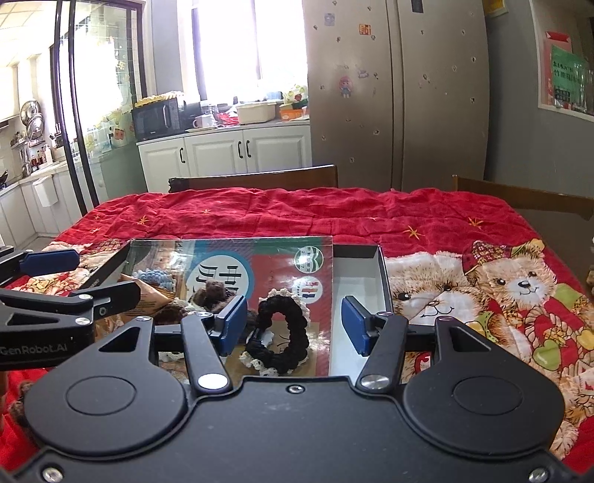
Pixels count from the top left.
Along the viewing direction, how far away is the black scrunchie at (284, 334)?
Approximately 0.220 m.

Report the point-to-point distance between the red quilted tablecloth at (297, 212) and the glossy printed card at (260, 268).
Approximately 0.185 m.

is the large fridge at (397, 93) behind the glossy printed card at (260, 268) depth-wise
Yep.

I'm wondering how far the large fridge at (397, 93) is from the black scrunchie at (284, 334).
Approximately 1.213 m.

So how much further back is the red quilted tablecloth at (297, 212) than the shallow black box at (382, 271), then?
Approximately 0.201 m.

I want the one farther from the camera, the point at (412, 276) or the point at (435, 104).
The point at (435, 104).

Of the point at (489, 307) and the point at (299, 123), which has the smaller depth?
The point at (489, 307).

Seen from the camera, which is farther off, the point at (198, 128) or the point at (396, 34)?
The point at (198, 128).

